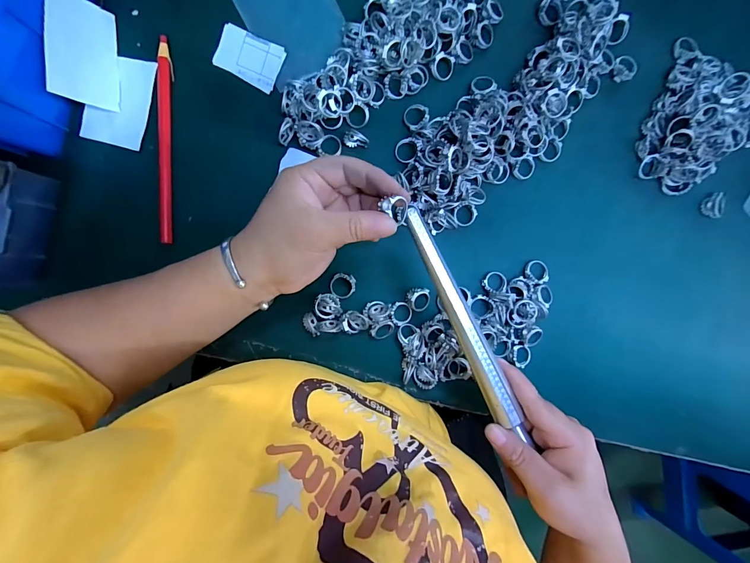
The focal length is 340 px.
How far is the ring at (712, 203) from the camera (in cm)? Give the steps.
Edge pixels: (714, 192), (714, 219)
Physical size across the view ~ 2.6 cm
Apparent size = 219 - 192 = 27 px
Distance = focal length * physical size / apparent size = 340 * 2.6 / 27 = 32.7 cm
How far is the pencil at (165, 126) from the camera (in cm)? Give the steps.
Edge pixels: (164, 35), (164, 243)
Physical size across the view ~ 17.5 cm
Apparent size = 243 - 35 = 208 px
Distance = focal length * physical size / apparent size = 340 * 17.5 / 208 = 28.6 cm
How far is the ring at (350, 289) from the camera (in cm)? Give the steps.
Edge pixels: (329, 286), (356, 286)
Physical size across the view ~ 2.4 cm
Apparent size = 356 - 329 = 27 px
Distance = focal length * physical size / apparent size = 340 * 2.4 / 27 = 30.2 cm
